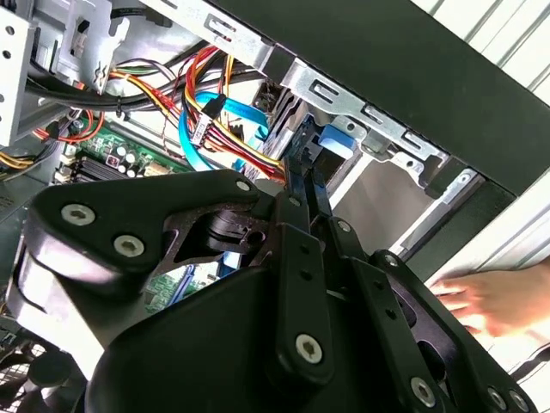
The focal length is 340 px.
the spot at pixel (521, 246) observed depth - 388 millimeters.
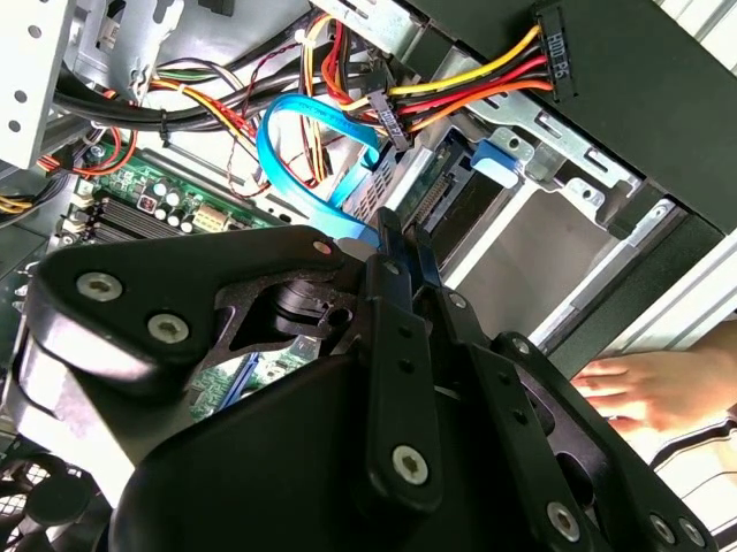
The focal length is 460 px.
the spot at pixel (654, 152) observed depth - 145 millimeters.
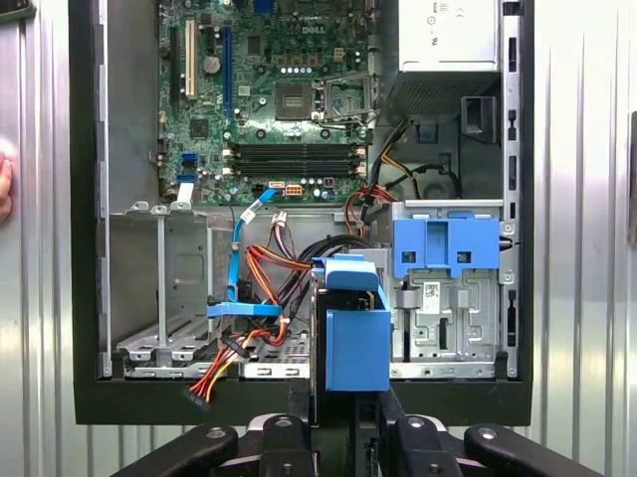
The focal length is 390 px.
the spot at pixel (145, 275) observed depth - 427 millimeters.
